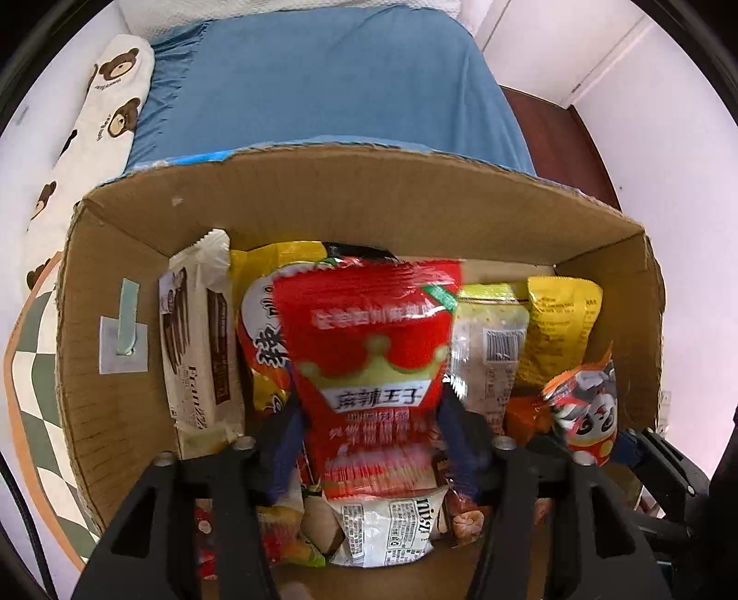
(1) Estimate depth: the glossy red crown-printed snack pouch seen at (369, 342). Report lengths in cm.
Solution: 9.7 cm or so.
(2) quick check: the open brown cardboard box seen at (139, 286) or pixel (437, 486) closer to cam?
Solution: The open brown cardboard box seen at (139, 286) is nearer the lens.
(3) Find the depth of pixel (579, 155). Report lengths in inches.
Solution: Close to 48.5 in.
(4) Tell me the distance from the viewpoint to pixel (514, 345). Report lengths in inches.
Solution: It's roughly 6.2 in from the lens.
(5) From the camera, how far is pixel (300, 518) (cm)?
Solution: That's 13.9 cm.
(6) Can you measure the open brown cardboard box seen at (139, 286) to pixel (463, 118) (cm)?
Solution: Just about 76.6 cm.
